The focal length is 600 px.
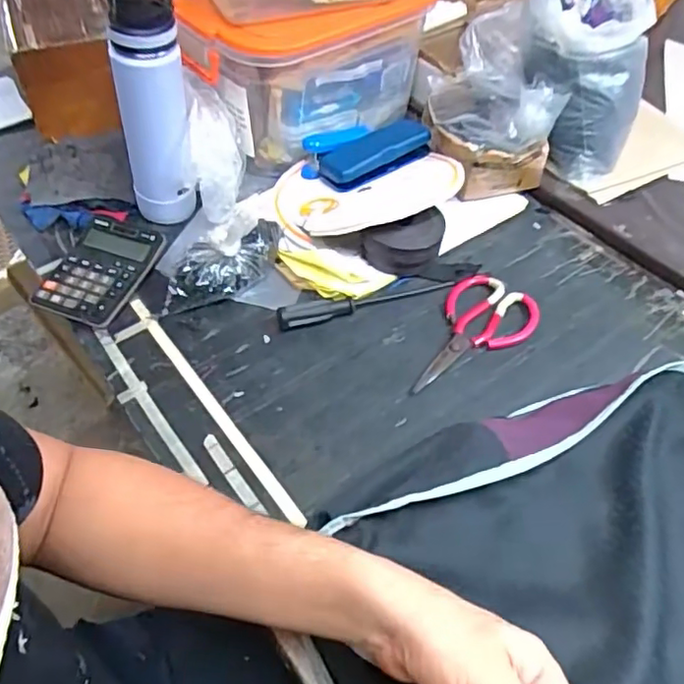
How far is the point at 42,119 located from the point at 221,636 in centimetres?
73.6

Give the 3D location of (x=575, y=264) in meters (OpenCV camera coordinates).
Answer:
(0.294, -0.097, 0.763)

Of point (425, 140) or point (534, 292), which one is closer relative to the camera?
point (534, 292)

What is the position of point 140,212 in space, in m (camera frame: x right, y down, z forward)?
(-0.263, -0.168, 0.773)

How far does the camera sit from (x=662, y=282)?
749mm

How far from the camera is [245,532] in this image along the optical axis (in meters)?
0.38

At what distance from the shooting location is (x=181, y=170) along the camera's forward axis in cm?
71.2

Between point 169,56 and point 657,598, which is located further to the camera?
point 169,56

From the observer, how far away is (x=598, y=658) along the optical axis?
426mm

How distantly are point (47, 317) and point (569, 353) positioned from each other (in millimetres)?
1091

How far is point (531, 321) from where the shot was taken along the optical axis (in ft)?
2.23

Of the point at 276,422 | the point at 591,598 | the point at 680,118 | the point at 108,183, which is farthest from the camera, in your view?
the point at 680,118

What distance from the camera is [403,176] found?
2.588 feet

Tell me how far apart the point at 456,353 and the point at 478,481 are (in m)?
0.21

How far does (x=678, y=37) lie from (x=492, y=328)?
2.575ft

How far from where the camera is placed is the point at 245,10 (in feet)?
2.43

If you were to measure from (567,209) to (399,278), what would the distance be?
0.27 meters

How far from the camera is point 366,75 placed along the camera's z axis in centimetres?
82.8

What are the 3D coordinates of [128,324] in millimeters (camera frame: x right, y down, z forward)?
(-244, -19, 675)

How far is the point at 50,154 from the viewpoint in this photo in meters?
0.83

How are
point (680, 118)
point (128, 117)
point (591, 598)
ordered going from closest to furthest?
point (591, 598), point (128, 117), point (680, 118)

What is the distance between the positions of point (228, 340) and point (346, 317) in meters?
0.13

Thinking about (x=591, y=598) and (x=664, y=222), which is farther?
(x=664, y=222)
